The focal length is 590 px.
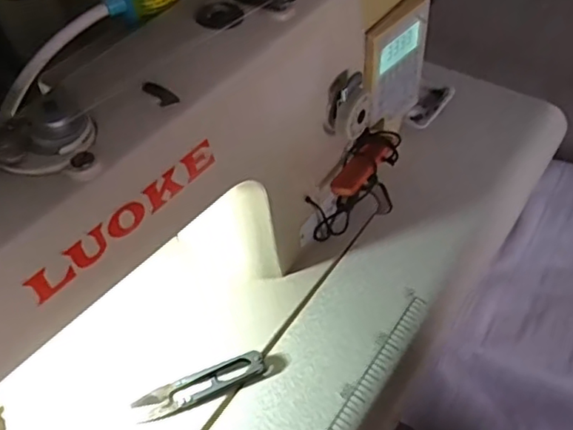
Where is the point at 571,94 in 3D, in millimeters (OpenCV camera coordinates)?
(533, -225, 1083)

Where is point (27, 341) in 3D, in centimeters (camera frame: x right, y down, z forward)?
(-13.0, 6.4, 30.3)

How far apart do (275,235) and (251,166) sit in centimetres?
8.6

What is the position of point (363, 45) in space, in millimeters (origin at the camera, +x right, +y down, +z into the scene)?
(59, -130, 450)

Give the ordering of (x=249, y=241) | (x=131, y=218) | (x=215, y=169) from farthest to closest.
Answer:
1. (x=249, y=241)
2. (x=215, y=169)
3. (x=131, y=218)

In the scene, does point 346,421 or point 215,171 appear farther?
point 346,421

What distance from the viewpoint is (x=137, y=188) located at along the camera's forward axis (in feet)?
1.051

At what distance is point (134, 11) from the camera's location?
0.410 metres

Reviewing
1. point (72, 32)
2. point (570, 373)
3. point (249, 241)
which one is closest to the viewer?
point (72, 32)

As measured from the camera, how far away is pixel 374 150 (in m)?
0.500

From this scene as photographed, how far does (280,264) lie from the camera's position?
1.659 ft

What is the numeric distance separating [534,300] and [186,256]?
17.52 inches

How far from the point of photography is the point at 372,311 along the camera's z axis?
48.8 cm

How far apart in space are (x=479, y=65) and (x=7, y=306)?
937 mm

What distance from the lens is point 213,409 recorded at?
44.3 centimetres

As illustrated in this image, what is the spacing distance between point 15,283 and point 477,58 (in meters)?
0.926

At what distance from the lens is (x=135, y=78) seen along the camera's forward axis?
1.124 feet

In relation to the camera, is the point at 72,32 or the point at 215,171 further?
the point at 72,32

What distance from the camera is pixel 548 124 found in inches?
25.02

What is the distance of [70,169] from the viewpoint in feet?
0.984

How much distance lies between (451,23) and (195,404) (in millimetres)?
831

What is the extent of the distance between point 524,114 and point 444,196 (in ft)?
0.463

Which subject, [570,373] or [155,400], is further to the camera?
[570,373]
